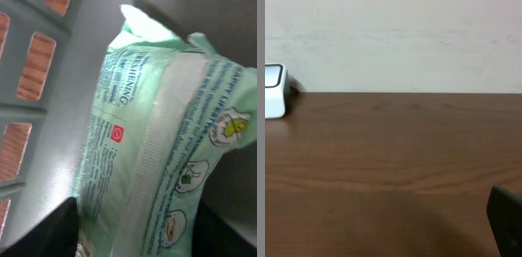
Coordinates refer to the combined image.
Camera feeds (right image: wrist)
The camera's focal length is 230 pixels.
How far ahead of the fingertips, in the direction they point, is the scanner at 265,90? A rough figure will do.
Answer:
0.38 m
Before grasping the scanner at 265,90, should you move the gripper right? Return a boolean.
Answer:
false
